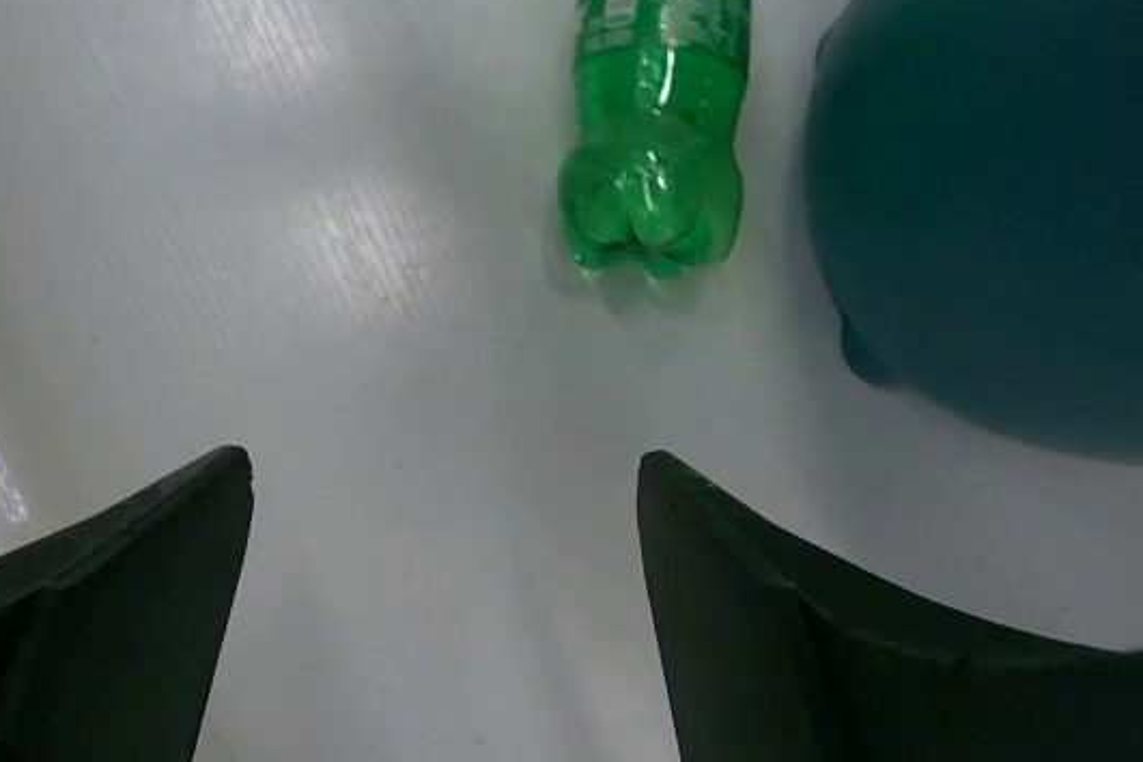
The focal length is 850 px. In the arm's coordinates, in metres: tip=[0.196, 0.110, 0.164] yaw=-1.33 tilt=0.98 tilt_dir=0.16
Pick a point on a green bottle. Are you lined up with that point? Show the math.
Green bottle: at (659, 87)
Spot straight below the gripper: (407, 456)
Gap right in the image ≈ 0.073 m
Gap up in the image ≈ 0.115 m
Image right, in the arm's axes = (cos(yaw), sin(yaw)) = (cos(-1.33), sin(-1.33)) = (0.238, -0.971)
Image up, in the arm's axes = (-sin(yaw), cos(yaw)) = (0.971, 0.238)
Move = gap right × image right + gap up × image up = 0.073 × (0.238, -0.971) + 0.115 × (0.971, 0.238) = (0.129, -0.044) m
Goal = tip + move = (0.196, 0.110) + (0.129, -0.044) = (0.325, 0.066) m
Distance to move = √(0.129² + (-0.044)²) = 0.136 m
Lined up (within 0.02 m)? 0.136 ≥ 0.02, so no
